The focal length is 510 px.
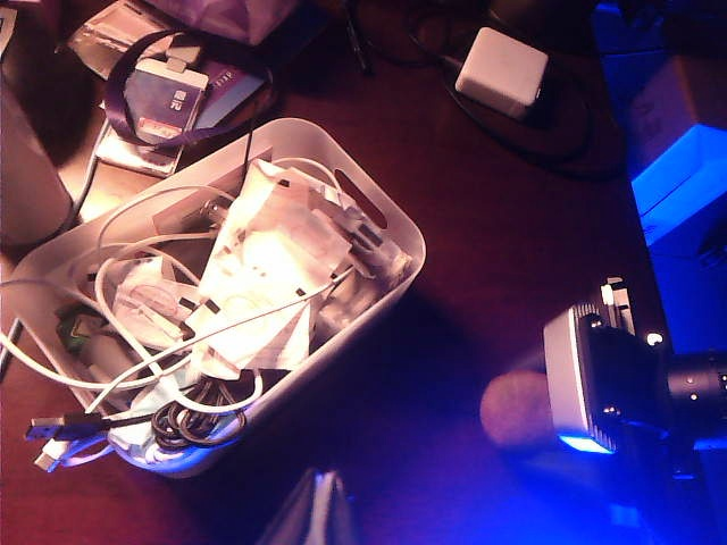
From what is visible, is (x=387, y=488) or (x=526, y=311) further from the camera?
(x=526, y=311)

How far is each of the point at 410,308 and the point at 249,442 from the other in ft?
0.520

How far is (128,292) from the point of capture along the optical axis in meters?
0.315

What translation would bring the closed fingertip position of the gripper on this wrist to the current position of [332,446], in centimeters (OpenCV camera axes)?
(-1.9, 8.3, 26.7)

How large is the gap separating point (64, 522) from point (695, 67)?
71.4 centimetres

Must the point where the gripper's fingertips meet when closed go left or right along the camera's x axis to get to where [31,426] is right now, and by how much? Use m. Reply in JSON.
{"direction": "left", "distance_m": 0.148}

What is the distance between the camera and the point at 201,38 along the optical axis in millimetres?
454

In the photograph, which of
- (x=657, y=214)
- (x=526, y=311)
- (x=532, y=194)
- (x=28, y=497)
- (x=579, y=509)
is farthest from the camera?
(x=657, y=214)

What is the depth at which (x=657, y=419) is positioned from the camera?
29.2 centimetres

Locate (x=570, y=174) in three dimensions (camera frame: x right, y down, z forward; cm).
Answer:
(19.5, -9.8, 51.0)

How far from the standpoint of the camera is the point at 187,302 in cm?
32.2

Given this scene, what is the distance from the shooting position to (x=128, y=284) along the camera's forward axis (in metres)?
0.316

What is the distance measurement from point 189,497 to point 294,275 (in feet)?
0.517

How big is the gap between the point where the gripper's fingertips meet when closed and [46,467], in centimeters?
21.6

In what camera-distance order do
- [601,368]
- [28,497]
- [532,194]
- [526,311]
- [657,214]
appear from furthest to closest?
[657,214]
[532,194]
[526,311]
[28,497]
[601,368]

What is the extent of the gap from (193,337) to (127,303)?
5.3 centimetres

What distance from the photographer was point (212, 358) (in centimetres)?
29.6

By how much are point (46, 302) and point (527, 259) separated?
0.366 meters

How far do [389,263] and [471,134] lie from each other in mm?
241

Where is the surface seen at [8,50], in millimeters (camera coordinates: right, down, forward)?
(-269, -165, 379)

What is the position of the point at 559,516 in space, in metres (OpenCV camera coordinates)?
(0.135, 0.175, 0.375)

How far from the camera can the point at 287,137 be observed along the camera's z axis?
368 mm

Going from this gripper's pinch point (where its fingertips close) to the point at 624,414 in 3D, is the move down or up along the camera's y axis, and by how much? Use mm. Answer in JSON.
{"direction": "down", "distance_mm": 36}

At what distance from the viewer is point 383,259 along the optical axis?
321 millimetres

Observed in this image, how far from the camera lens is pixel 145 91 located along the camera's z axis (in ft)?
1.396

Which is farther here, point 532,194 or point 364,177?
point 532,194
